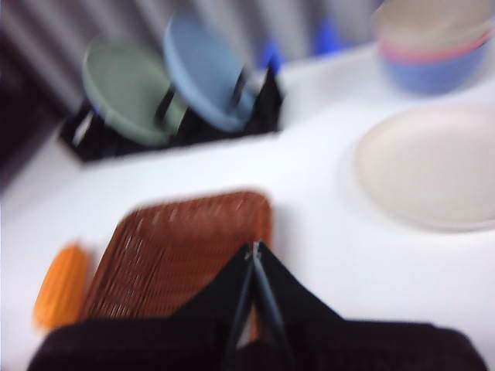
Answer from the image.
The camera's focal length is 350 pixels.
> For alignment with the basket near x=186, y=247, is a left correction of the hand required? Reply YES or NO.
YES
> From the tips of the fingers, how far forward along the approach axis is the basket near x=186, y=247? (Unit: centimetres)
27.8 cm
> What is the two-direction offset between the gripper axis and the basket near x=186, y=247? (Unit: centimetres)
left 8.5 cm, then down 16.2 cm
